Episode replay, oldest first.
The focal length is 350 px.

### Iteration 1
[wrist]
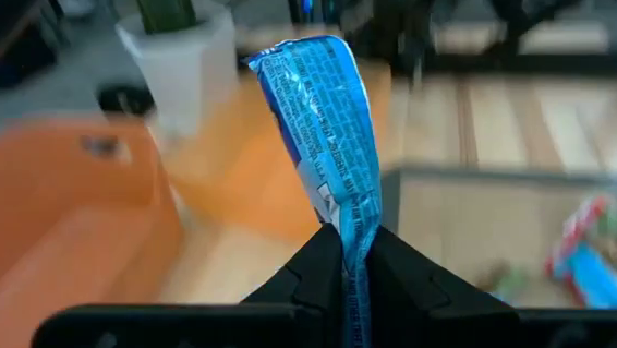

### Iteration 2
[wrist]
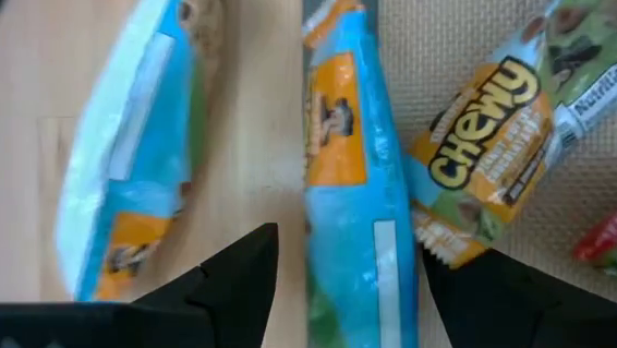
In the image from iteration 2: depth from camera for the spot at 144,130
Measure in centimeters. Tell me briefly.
Close to 10.2 cm.


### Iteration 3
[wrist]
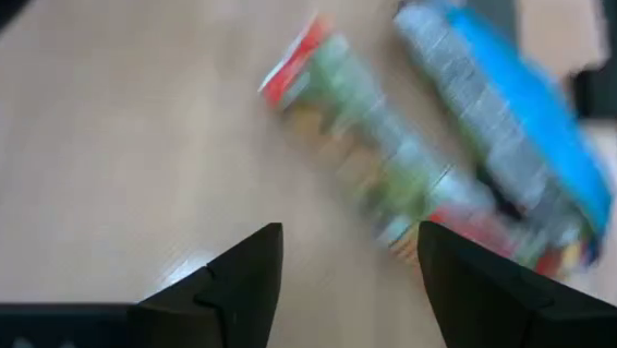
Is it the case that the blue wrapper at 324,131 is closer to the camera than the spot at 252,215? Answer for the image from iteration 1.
yes


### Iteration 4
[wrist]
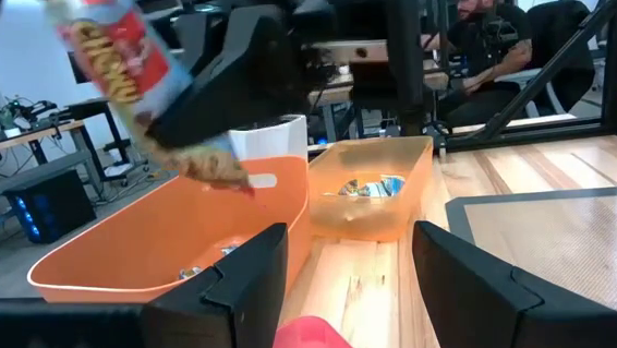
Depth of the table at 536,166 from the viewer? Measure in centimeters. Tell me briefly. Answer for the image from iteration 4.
About 56.1 cm.

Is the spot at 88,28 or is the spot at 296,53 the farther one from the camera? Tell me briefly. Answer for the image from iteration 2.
Probably the spot at 88,28.

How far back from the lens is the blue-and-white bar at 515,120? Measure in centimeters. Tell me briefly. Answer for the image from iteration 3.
Close to 13.2 cm.

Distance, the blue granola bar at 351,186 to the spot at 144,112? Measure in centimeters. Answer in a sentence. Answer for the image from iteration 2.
The distance is about 6.1 cm.

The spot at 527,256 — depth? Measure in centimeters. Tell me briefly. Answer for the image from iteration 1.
Looks like 31.5 cm.

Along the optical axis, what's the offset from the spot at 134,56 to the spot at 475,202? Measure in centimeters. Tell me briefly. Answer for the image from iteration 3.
Looks like -4.1 cm.

